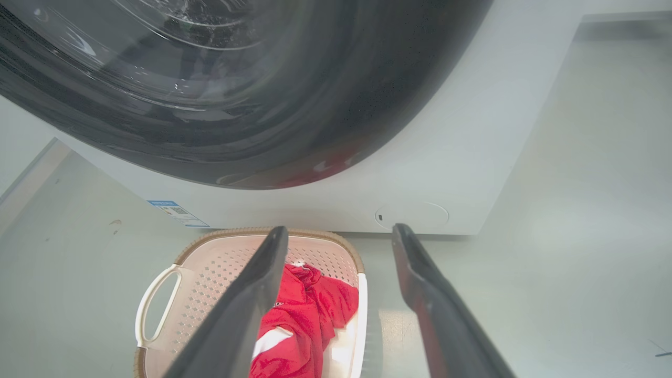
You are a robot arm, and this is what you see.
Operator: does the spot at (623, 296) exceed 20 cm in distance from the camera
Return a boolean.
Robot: true
